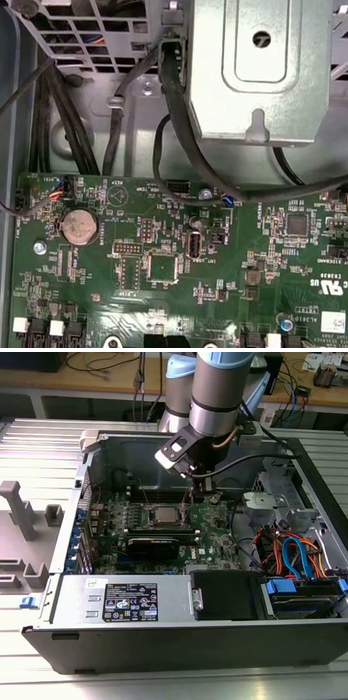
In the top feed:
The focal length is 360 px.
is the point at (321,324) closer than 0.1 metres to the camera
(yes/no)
No
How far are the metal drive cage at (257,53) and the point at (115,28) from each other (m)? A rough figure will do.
0.07 metres
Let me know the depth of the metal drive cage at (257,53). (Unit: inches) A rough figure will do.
5 inches
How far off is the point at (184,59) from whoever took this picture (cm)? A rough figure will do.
15 centimetres
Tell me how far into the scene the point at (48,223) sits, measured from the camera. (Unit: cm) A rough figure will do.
21 centimetres
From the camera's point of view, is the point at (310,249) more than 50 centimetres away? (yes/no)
No
